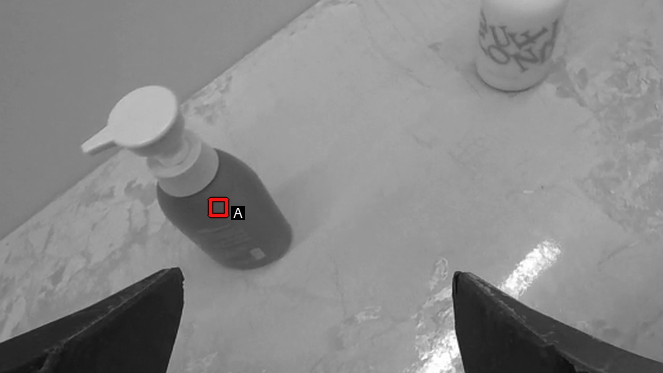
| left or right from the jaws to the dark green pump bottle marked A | left |
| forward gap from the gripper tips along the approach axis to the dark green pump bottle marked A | 0.15 m |
